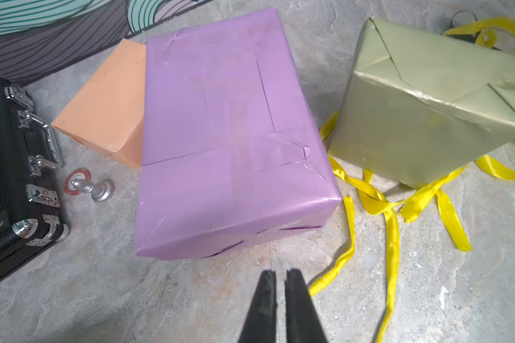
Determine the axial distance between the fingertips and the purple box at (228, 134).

around 0.139 metres

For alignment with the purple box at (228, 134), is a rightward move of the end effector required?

no

